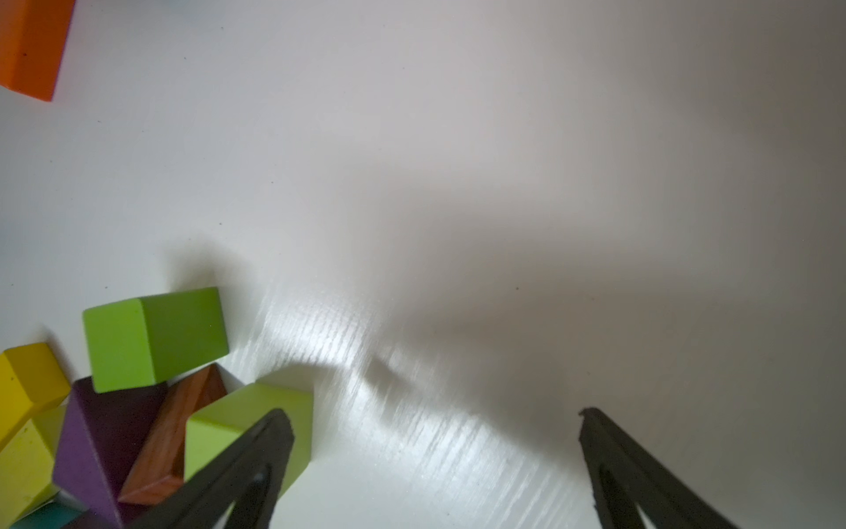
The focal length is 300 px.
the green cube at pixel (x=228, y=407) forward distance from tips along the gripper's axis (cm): 1.2
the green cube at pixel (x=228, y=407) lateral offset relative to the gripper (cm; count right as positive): -7.3
